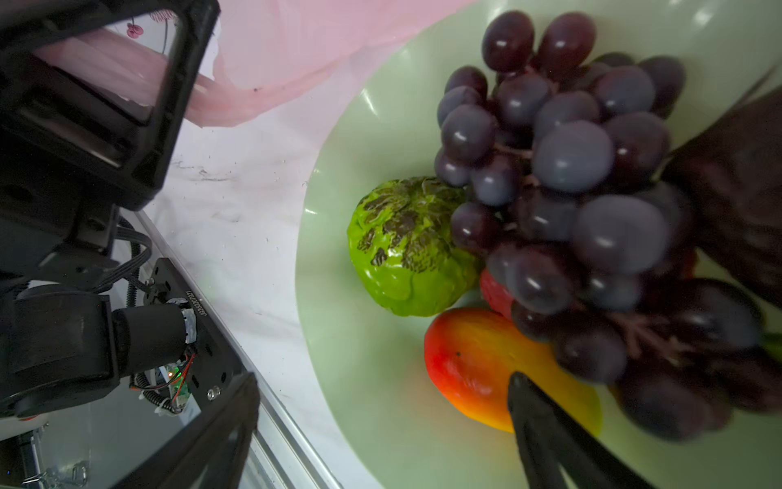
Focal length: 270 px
How far is the bumpy green fruit in front of your fingers, counting only the direction they point (mm)? A rough figure will do. Use a full sentence.
Answer: Depth-wise, along the approach, the bumpy green fruit lies in front of the fingers by 39 mm.
Sideways and up-down adjustment to point the claw at the bumpy green fruit (mm)? A rough figure will do. Use a full sentence.
Answer: Before approaching the bumpy green fruit, the arm must first move 16 mm right and 19 mm up.
How much do the fingers need to go left or right to get in line with the plate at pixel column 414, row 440 (mm)? A rough figure will do. Use a full sentence.
Answer: The left/right displacement of the plate relative to the tool tip is 18 mm right.
What is the forward (approach-axis) distance from the jaw tips to the plate (mm)? A rough figure will do. Use a full sentence.
Answer: The forward distance from the fingertips along the gripper's axis to the plate is 16 mm.
